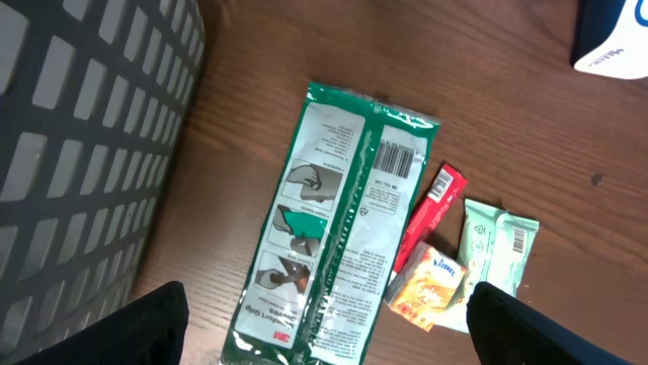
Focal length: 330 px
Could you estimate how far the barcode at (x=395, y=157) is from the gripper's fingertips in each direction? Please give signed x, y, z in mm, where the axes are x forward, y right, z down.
(233, 69, -59)

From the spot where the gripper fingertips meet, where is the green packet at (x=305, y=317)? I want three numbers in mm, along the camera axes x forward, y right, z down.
(224, -20, 97)

